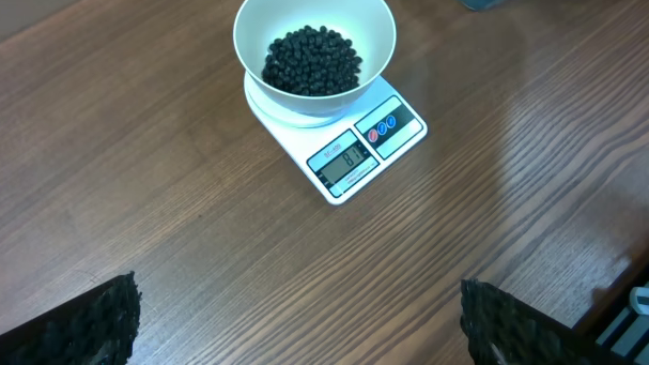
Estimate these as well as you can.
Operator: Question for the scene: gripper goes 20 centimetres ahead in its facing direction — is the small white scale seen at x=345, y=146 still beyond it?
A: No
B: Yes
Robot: B
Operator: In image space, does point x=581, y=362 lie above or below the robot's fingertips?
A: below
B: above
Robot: A
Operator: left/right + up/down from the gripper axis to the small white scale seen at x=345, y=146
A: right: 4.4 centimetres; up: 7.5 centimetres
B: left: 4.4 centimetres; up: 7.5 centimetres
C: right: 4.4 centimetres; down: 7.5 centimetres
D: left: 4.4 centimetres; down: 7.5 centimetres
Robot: C
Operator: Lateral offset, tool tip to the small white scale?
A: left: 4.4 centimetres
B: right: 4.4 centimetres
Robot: B
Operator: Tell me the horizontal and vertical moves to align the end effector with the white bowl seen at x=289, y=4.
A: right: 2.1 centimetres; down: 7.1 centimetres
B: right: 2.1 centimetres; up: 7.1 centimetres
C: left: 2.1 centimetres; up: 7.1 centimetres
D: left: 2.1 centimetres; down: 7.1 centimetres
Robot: C
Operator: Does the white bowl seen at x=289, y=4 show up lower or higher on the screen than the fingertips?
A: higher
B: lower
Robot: A
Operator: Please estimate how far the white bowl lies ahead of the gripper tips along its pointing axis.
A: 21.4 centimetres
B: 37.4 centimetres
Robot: B
